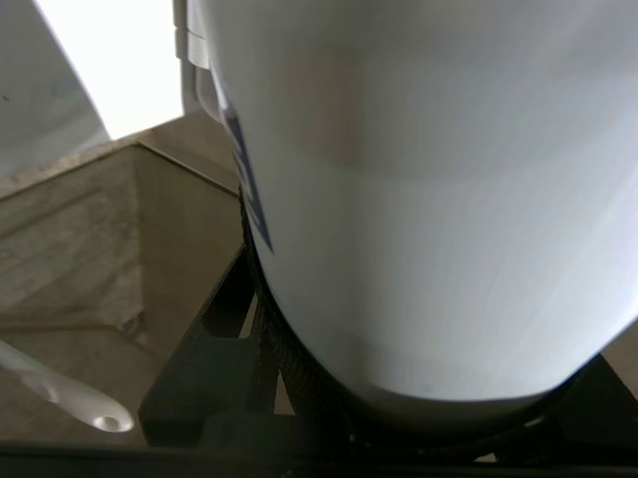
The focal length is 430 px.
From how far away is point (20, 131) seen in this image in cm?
23.0

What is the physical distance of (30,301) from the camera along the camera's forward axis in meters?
0.806

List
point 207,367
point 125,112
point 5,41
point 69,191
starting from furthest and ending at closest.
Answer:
point 69,191, point 125,112, point 5,41, point 207,367

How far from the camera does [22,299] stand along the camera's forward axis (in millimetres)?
785

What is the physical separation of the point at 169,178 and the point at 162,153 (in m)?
0.058

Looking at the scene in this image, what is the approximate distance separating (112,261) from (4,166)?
2.579ft

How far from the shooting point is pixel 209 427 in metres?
0.067

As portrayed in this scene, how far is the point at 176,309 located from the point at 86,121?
2.990 ft

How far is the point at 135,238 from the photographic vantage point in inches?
38.65

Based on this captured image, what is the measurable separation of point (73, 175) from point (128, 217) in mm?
200

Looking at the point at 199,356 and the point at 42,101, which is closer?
the point at 199,356

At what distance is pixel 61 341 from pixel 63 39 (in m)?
0.884

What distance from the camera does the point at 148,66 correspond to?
0.914ft

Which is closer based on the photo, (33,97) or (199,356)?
(199,356)

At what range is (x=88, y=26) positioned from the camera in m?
0.233

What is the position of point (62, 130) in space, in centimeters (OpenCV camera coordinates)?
(-14.6, -6.2, 25.0)

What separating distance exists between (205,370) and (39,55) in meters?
0.219

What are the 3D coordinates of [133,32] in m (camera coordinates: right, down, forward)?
(-0.109, -0.122, 0.257)

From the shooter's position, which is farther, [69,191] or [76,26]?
[69,191]

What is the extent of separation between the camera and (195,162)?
76.5 cm

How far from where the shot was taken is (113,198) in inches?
33.42

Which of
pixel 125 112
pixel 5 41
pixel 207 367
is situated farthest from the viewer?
pixel 125 112

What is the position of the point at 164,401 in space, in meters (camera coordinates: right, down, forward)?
(-0.025, 0.027, 0.071)
